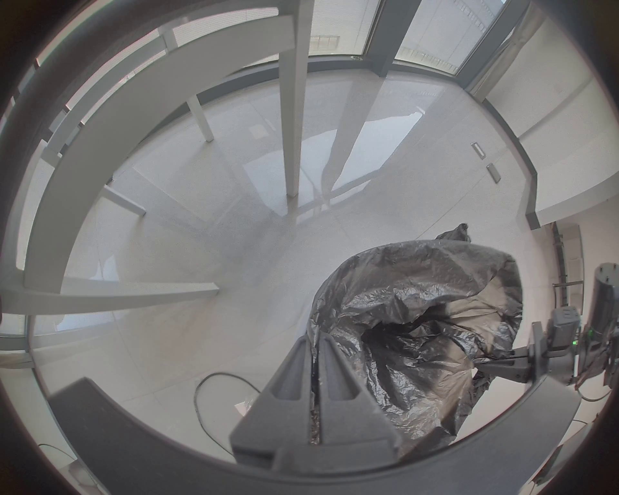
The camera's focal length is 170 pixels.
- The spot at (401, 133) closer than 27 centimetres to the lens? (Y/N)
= N.
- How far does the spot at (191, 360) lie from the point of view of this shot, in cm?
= 33.7
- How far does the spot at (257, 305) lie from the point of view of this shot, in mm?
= 387
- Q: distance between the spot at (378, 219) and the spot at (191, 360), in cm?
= 65.9
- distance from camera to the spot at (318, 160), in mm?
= 478
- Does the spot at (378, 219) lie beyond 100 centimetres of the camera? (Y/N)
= N.
